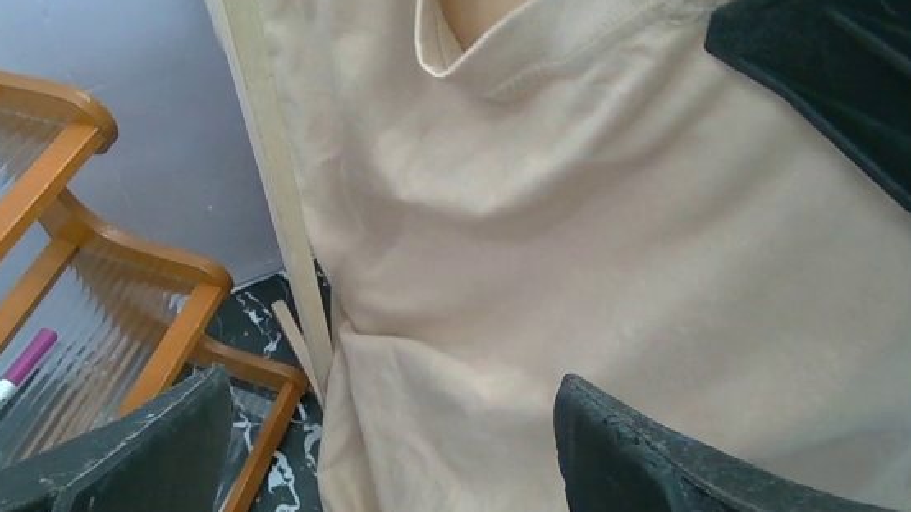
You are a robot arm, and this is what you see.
How should I move, left or right, to get my gripper in line with the pink marker at (x=20, y=370)?
=> Left.
From the tips of the fingers, how far forward along the approach axis is the pink marker at (x=20, y=370) (inches)?
=> 6.0 inches.
